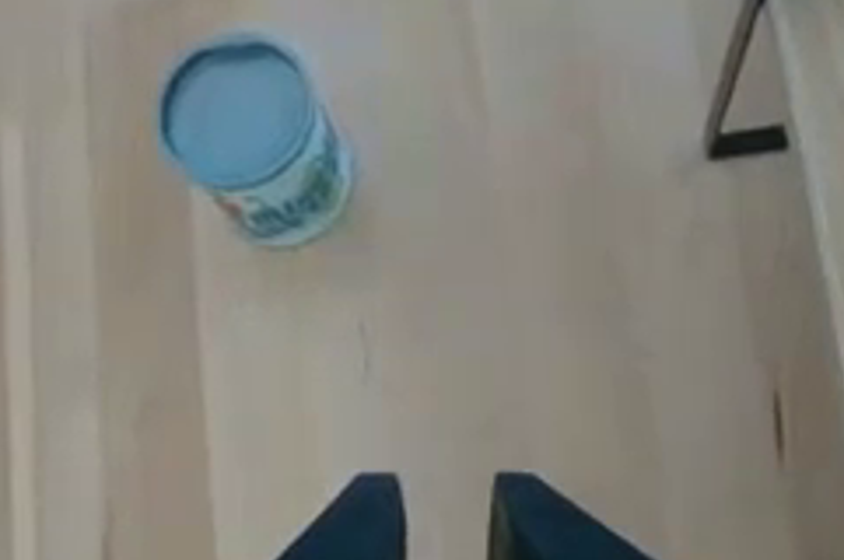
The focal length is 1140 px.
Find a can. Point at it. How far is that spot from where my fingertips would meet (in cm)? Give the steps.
Where the fingertips would meet: at (440, 522), depth ~ 11.0 cm
Can: at (250, 138), depth ~ 44.6 cm
Forward = object depth - fingertip depth = 44.6 - 11.0 = 33.6 cm
Right of the fingertips ~ -4.3 cm
Down from the fingertips ~ -9.2 cm
Distance = sqrt(forward**2 + right**2 + down**2) = sqrt(33.6**2 + (-4.3)**2 + (-9.2)**2) = 35.1 cm
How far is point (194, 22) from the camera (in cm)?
55.1
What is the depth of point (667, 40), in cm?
50.2
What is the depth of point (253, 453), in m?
0.50
